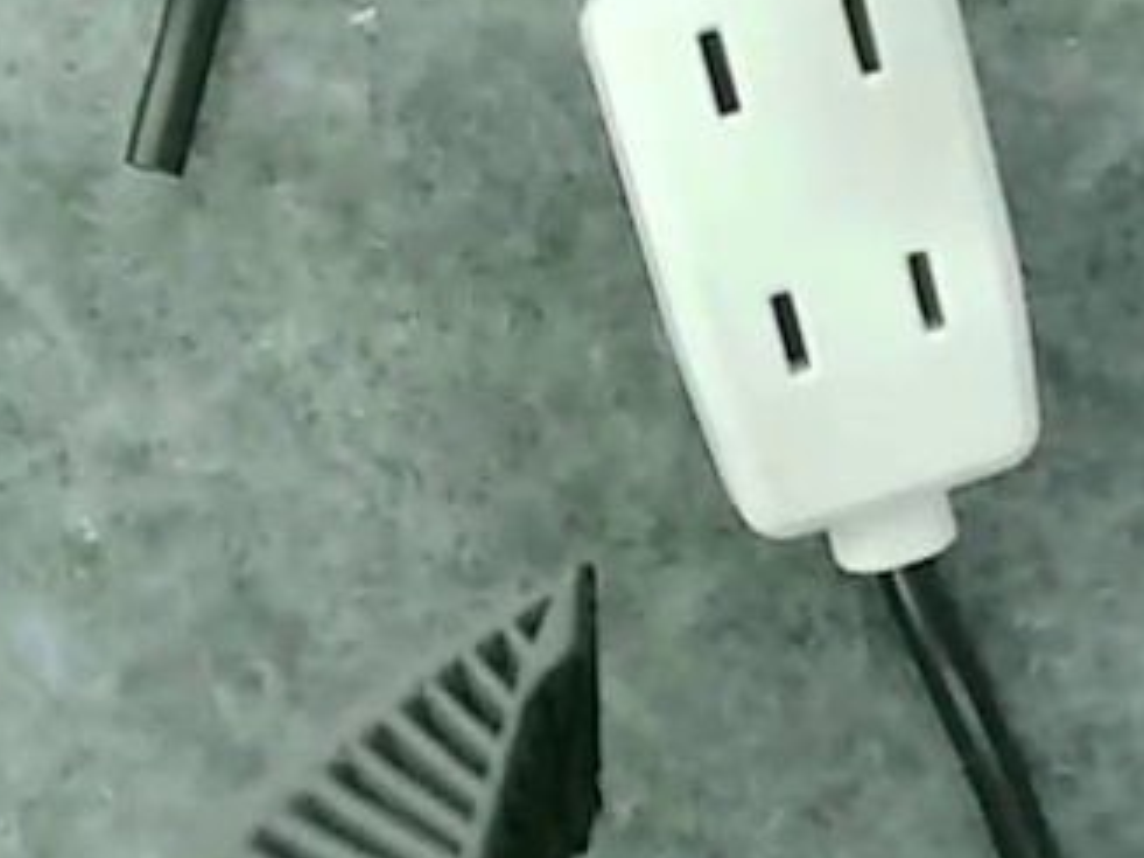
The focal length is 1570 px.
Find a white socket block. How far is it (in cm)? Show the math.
Position in the image: (816, 225)
Endpoints: (657, 297), (1005, 204)
Apparent size = √((1005 - 657)² + (297 - 204)²) = 360 px
Physical size ≈ 3.0 cm
Depth = focal length × physical size / apparent size = 1570 × 3.0 / 360 = 13.1 cm
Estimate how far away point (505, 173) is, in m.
0.148
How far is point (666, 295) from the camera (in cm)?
13.1
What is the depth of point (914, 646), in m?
0.152
